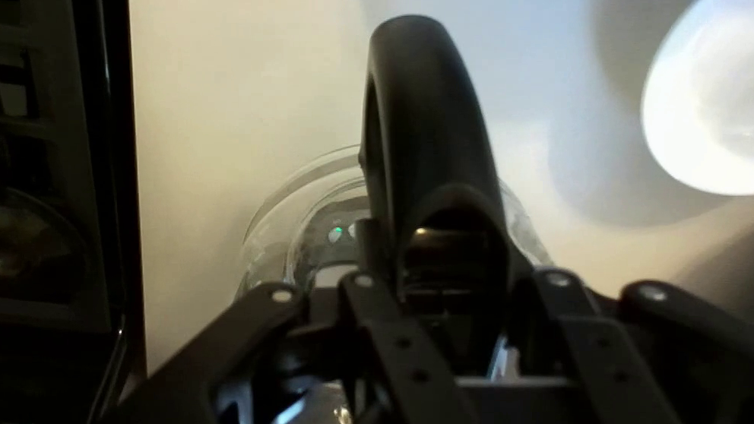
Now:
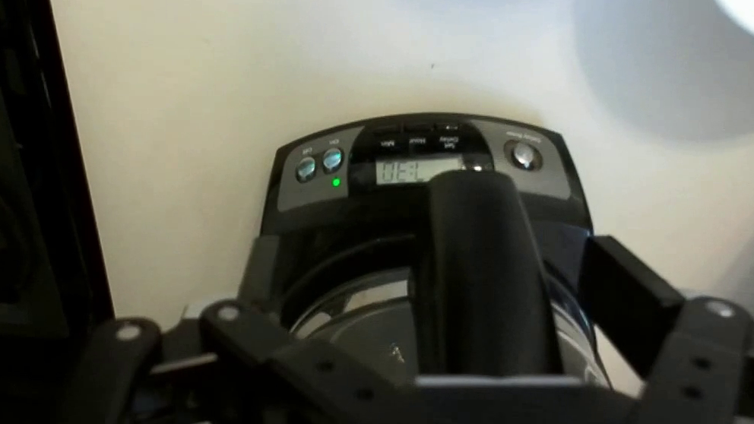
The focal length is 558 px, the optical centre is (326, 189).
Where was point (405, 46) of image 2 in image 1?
hidden
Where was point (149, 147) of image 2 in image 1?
[198, 190]
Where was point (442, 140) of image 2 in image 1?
hidden
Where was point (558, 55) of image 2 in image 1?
[537, 159]
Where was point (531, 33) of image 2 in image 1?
[519, 142]
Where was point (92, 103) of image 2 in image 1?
[154, 153]
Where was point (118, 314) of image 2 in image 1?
[148, 312]
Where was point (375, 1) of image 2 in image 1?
hidden
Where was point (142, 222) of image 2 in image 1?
[181, 245]
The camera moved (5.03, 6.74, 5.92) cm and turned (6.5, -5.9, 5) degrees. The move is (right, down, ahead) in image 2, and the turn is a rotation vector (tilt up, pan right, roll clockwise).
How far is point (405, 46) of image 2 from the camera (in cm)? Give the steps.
Same point in image 1: hidden, so can't triangulate
Depth: about 25.5 cm
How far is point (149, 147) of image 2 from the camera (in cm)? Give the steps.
Same point in image 1: (198, 190)
Lens distortion: small
Without the rotation = (198, 190) rotated by (-6.5, 5.9, -5) degrees = (260, 262)
Parallax in y = 262 - 147 = 115 px
Pixels from centre = 262 - 189 = 73 px
Depth = (focal length * move down - pixels from centre * move ahead) / parallax = (558 * 6.74 - 73 * 5.92) / 115 = (3760.92 - 432.16) / 115 = 3328.76 / 115 = 28.9 cm
